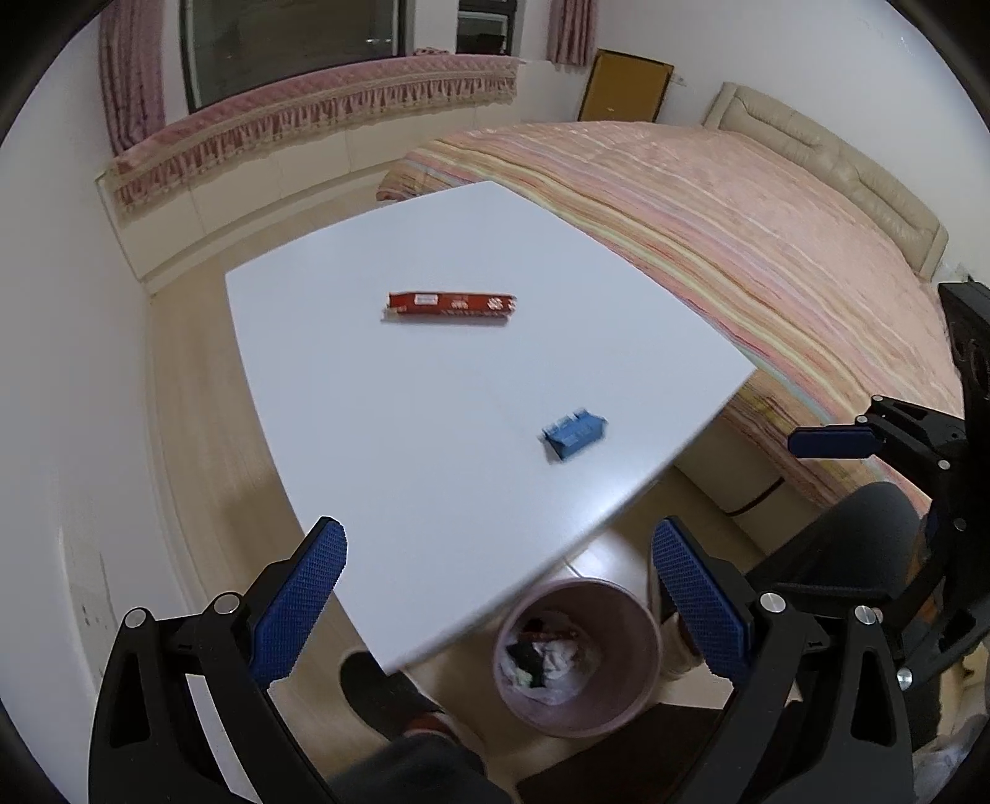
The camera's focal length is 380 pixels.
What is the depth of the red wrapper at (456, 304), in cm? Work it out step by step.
Real size ≈ 9.2 cm
Opposite edges: (388, 302), (515, 306)
Size in the image = √((515 - 388)² + (306 - 302)²) = 127 px
Depth = focal length · real size / size in the image = 380 · 9.2 / 127 = 27.5 cm
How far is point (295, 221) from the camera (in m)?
1.288
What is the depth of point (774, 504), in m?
0.504
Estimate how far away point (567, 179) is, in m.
0.645
